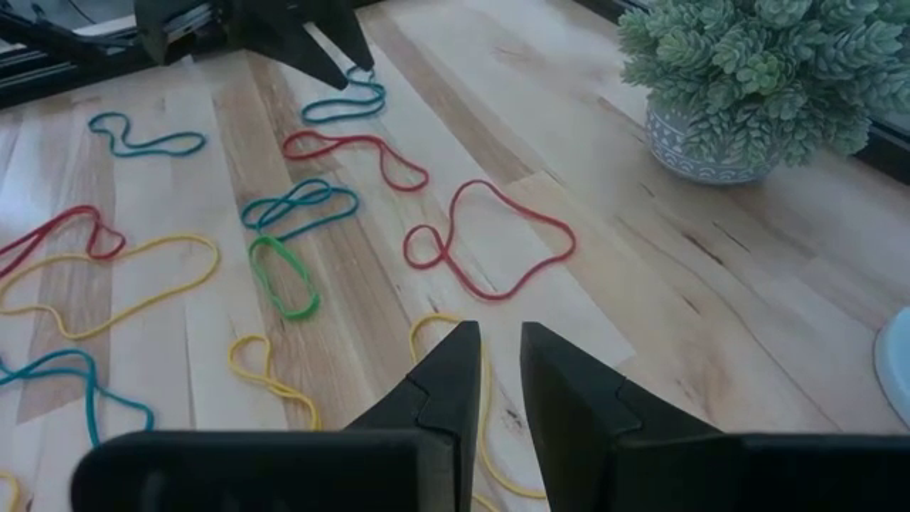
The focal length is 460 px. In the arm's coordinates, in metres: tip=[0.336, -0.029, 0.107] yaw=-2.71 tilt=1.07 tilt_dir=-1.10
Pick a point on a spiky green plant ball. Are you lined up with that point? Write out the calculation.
Spiky green plant ball: pixel (782, 70)
Where the gripper would land if lowered vertically: (501, 483)
Error right in the image ≈ 0.142 m
Error up in the image ≈ 0.153 m
Image right, in the arm's axes = (cos(yaw), sin(yaw)) = (cos(-2.71), sin(-2.71)) = (-0.908, -0.418)
Image up, in the arm's axes = (-sin(yaw), cos(yaw)) = (0.418, -0.908)
Move = error right × image right + error up × image up = 0.142 × (-0.908, -0.418) + 0.153 × (0.418, -0.908) = (-0.065, -0.198) m
New position = tip + move = (0.336, -0.029) + (-0.065, -0.198) = (0.271, -0.227) m
Distance to move = √((-0.065)² + (-0.198)²) = 0.208 m
Lined up (within 0.02 m)? 0.208 ≥ 0.02, so no
